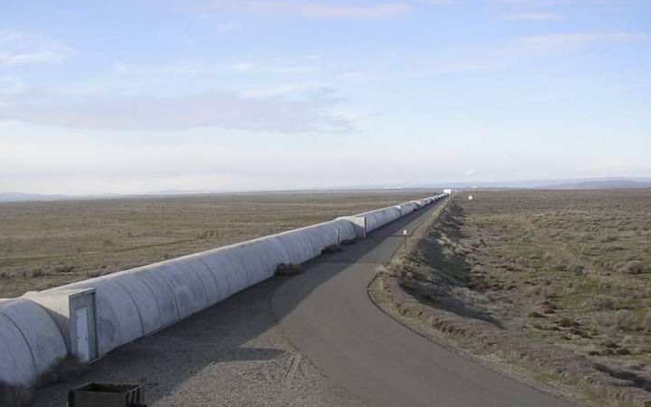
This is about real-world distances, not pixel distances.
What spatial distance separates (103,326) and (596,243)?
158 feet

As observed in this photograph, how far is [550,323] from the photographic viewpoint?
28.8 m

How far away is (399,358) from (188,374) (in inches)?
213

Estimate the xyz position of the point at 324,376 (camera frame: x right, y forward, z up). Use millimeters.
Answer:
(-32, 18246, -4090)

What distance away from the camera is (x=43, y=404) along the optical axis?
1582 cm

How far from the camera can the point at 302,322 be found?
25.1 m

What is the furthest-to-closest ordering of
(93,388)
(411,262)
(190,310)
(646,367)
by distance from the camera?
(411,262)
(190,310)
(646,367)
(93,388)

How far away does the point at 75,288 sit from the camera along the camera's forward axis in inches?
801

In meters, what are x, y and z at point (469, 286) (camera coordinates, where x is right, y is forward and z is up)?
(7.14, 39.09, -4.12)

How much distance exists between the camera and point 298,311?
89.3ft

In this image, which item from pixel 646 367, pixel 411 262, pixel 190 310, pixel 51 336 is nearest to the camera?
pixel 51 336

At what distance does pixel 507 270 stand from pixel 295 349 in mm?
26054

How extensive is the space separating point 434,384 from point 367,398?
6.31ft

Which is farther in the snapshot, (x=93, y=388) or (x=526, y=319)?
(x=526, y=319)

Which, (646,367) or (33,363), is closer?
(33,363)

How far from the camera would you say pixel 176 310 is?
2538cm

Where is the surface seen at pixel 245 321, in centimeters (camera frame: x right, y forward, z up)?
(-265, 2568, -392)

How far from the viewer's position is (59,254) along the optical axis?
5111 centimetres

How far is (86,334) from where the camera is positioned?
19.6 metres

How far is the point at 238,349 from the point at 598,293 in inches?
821

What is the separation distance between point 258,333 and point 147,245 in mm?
37036

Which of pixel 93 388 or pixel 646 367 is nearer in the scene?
pixel 93 388

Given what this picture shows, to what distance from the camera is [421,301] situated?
31.2 metres
